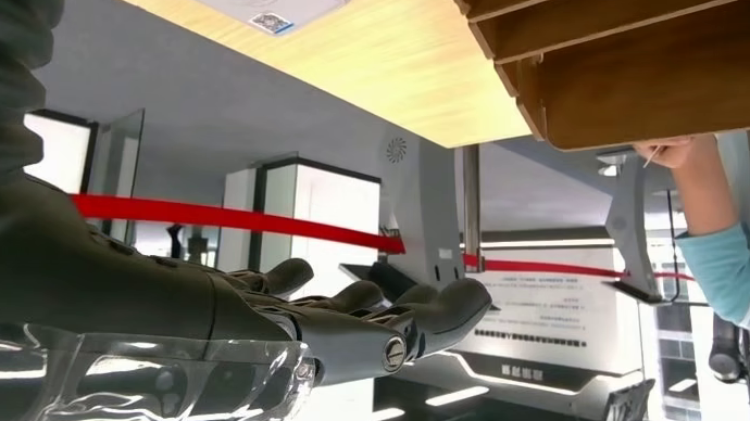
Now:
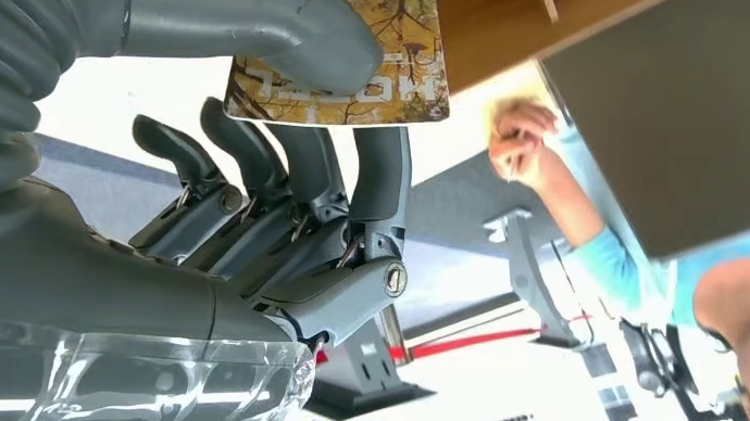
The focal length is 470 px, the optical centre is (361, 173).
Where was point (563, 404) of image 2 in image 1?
[619, 344]
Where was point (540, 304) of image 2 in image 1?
[631, 250]
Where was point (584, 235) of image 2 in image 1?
[706, 225]
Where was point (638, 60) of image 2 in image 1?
out of view
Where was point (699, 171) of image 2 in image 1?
out of view
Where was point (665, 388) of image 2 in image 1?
[739, 376]
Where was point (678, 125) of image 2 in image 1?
out of view
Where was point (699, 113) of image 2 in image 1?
out of view
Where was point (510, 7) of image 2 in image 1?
[739, 52]
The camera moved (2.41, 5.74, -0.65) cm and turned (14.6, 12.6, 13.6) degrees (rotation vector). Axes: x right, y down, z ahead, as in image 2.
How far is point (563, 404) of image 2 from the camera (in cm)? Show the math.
Same point in image 1: (619, 344)
Lens distortion: small
Corrected for the turn = (619, 344) rotated by (-14.6, -12.6, -13.6) degrees = (564, 411)
Disparity in y = 411 - 404 = 7 px, too small to triangulate
Estimated depth ≈ 562.6 cm
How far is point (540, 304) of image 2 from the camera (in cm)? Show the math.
Same point in image 1: (631, 250)
Lens distortion: small
Corrected for the turn = (631, 250) rotated by (-14.6, -12.6, -13.6) degrees = (542, 312)
Disparity in y = 312 - 304 = 8 px, too small to triangulate
Estimated depth ≈ 324.0 cm
